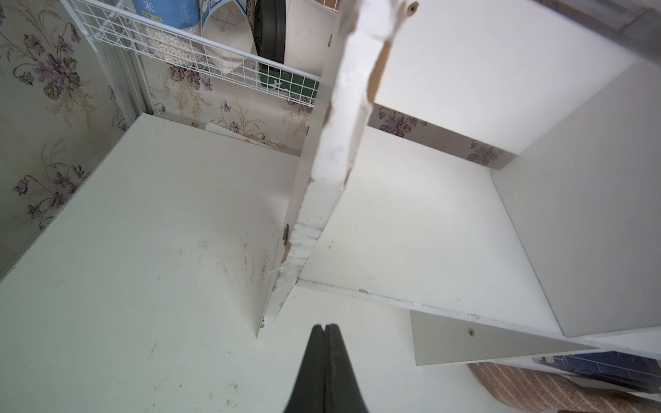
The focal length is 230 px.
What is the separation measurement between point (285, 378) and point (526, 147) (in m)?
0.360

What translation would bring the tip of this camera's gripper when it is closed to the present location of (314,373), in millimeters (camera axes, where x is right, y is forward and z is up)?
(-4, -27, 4)

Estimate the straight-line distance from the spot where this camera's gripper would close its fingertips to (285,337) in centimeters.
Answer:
27.1

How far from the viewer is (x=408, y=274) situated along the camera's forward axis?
13.4 cm

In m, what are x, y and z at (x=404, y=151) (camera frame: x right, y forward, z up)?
(0.069, 0.208, 0.044)

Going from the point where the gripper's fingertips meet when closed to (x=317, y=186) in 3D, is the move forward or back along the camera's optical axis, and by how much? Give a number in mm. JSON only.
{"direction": "back", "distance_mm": 32}

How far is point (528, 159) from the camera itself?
204 millimetres

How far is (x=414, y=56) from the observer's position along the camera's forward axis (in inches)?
6.14

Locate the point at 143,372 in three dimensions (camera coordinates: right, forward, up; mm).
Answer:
(-213, 268, -183)

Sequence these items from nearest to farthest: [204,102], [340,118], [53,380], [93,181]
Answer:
[340,118] → [53,380] → [93,181] → [204,102]

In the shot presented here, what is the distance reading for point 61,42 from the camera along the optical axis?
0.331 meters

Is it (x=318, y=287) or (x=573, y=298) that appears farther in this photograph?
(x=573, y=298)

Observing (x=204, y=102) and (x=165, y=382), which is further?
(x=204, y=102)

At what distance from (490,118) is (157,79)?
570 mm

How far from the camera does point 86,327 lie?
27.5 centimetres

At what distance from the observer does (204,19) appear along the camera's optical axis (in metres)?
0.221

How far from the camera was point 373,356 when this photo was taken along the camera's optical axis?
1.138 feet

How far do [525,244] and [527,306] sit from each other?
0.175 feet

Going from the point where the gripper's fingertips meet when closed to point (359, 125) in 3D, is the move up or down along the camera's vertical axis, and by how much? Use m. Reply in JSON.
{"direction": "up", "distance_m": 0.068}

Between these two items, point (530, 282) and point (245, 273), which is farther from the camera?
point (245, 273)

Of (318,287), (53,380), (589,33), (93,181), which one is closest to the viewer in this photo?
(318,287)

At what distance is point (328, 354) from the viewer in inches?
2.95

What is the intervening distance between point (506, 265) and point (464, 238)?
0.033 meters

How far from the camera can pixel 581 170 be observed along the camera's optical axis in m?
0.165

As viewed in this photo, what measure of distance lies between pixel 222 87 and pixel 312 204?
50.0cm

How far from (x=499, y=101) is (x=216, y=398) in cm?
40.3

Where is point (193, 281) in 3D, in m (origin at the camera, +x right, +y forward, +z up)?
(-0.191, 0.332, -0.105)
